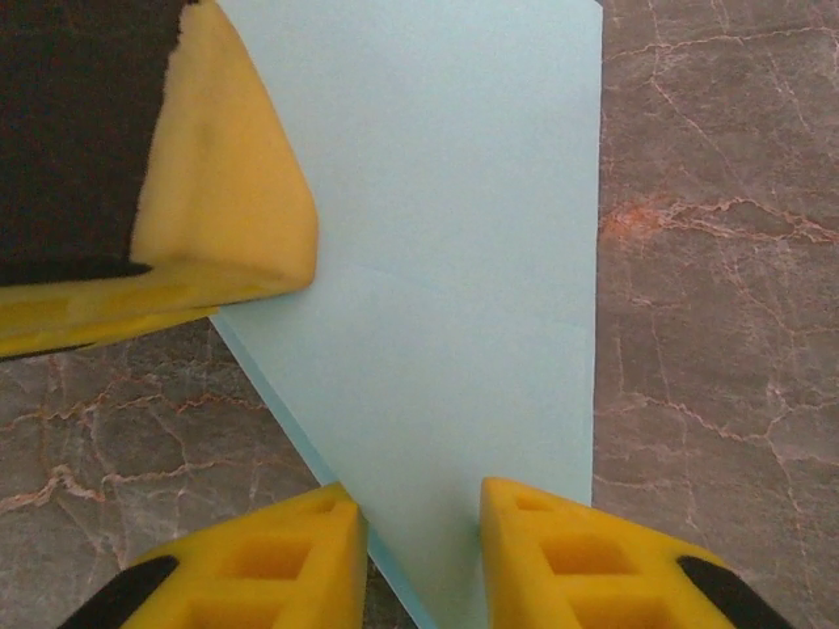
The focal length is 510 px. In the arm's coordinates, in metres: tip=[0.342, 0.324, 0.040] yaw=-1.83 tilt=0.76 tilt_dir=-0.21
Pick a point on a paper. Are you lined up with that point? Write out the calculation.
Paper: pixel (429, 370)
Spot straight below the gripper: (426, 502)
Gap right in the image ≈ 0.001 m
Gap up in the image ≈ 0.024 m
Image right, in the arm's axes = (cos(yaw), sin(yaw)) = (cos(-1.83), sin(-1.83)) = (-0.256, -0.967)
Image up, in the arm's axes = (-sin(yaw), cos(yaw)) = (0.967, -0.256)
Move = gap right × image right + gap up × image up = 0.001 × (-0.256, -0.967) + 0.024 × (0.967, -0.256) = (0.023, -0.007) m
Target = tip + move = (0.342, 0.324) + (0.023, -0.007) = (0.365, 0.317) m
Length of the move = √(0.023² + (-0.007)²) = 0.024 m
Lined up (within 0.02 m)? 0.024 ≥ 0.02, so no
